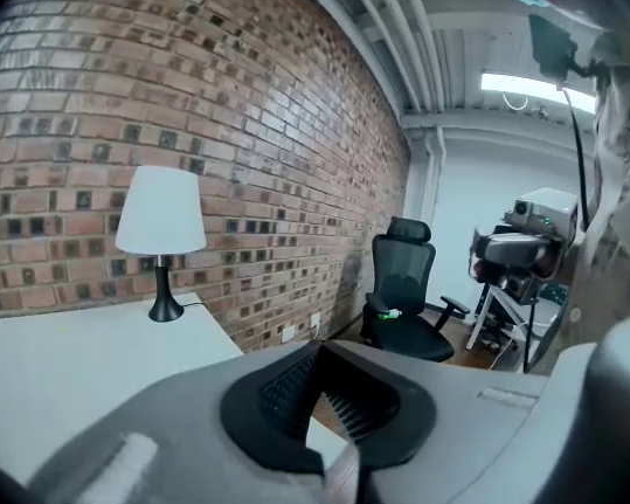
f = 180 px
(1) Camera distance of the surface at column 345, row 98? In meters, please. Leave out the unit.
Solution: 0.890
(2) Which one is closer up, the lamp at column 160, row 223 or the surface at column 249, row 304?
Solution: lamp at column 160, row 223
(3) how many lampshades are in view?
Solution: One
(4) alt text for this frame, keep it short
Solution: Wrist-camera view of a room with a brick wall
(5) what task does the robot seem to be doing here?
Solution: Unclear, the gripper isn't visibly handling anything
(6) Which sits in front relative to the camera, the surface at column 154, row 246 or the surface at column 470, row 184?
Solution: surface at column 154, row 246
